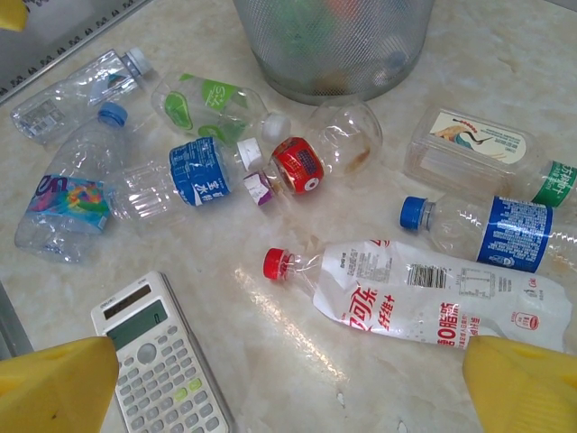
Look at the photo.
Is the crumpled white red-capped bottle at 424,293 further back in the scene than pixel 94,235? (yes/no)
no
